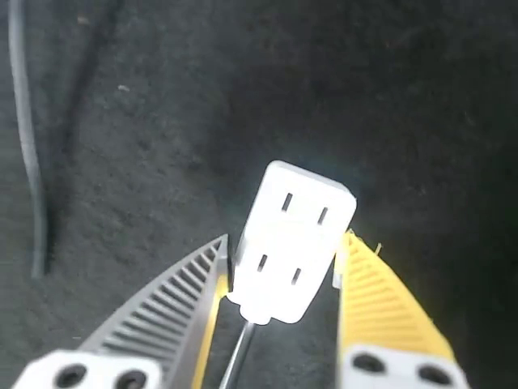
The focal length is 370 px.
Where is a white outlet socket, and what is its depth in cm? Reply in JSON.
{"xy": [293, 241], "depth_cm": 12.1}
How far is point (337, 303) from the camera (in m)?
0.15
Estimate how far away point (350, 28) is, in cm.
12.4
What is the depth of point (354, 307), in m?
0.09
